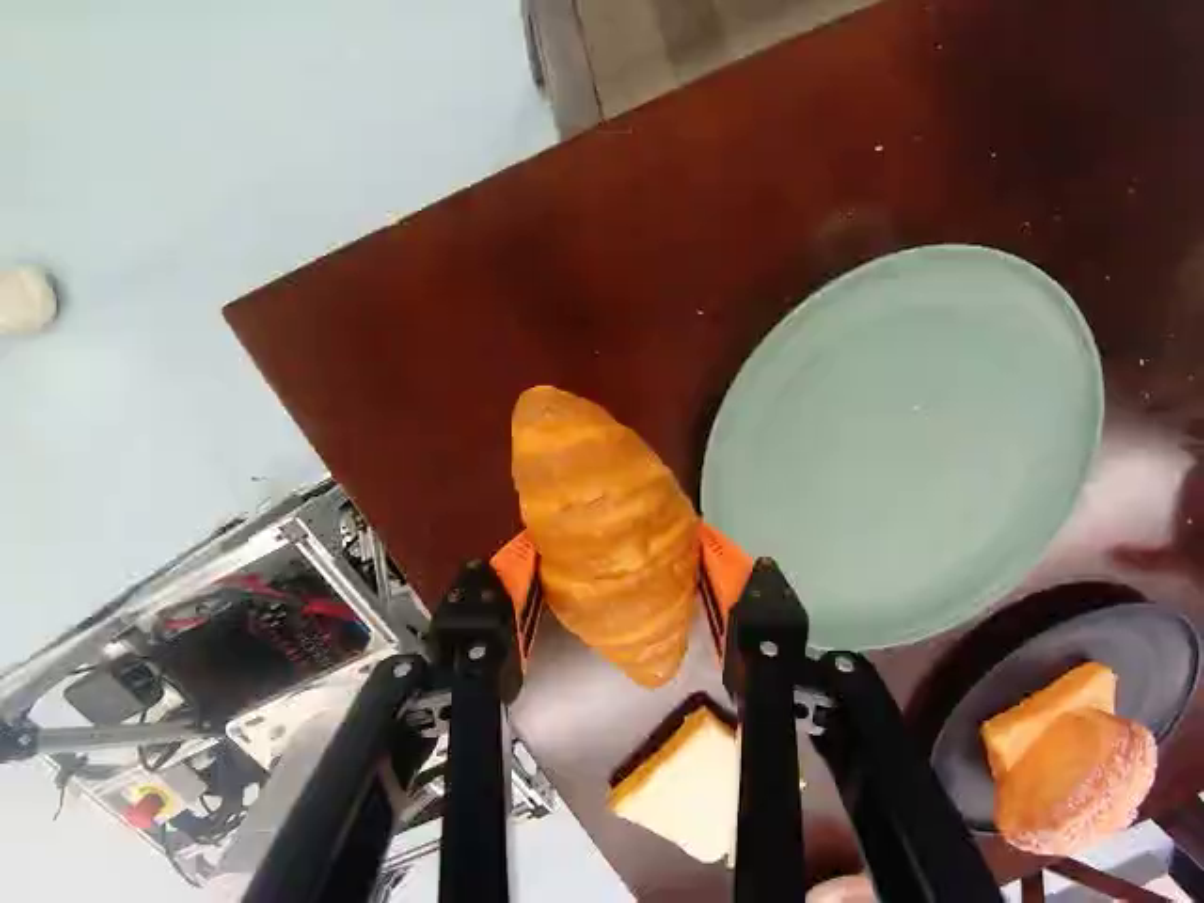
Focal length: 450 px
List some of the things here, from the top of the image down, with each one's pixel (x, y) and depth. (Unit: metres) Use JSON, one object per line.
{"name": "light green plate", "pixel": [915, 435], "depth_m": 0.280}
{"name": "bread slice", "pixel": [1007, 736], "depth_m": 0.358}
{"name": "bread slice", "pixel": [1088, 774], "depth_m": 0.320}
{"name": "bread slice", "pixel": [685, 791], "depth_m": 0.346}

